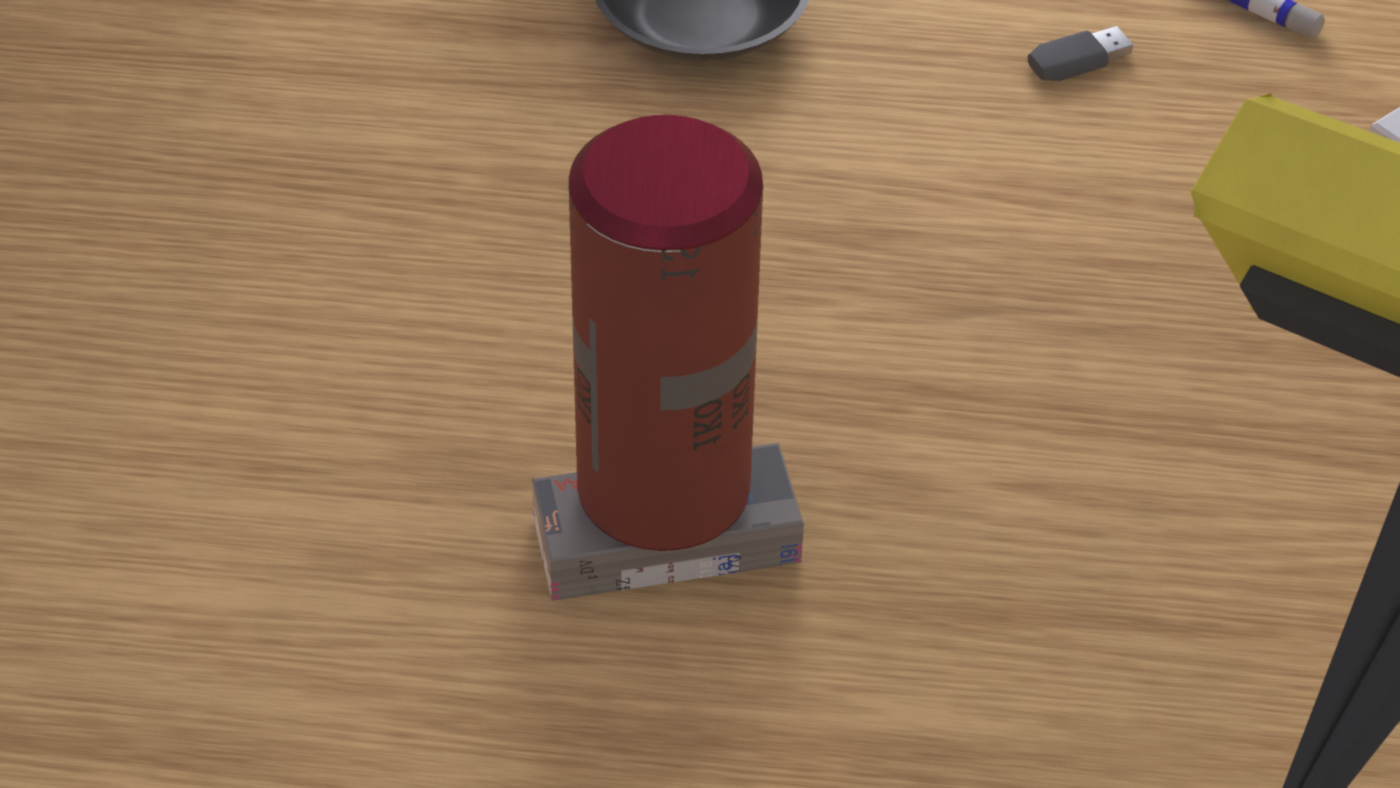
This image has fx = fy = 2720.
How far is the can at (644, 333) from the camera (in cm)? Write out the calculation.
True size ≈ 5.2 cm
Edge pixels: (573, 333), (756, 333)
Size in pixels = 756 − 573 = 183 px
Distance from the camera = focal length × true size ÷ size in pixels = 2720 × 5.2 ÷ 183 = 77.3 cm
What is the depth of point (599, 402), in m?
0.78
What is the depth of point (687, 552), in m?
0.83
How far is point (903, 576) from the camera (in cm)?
84.0
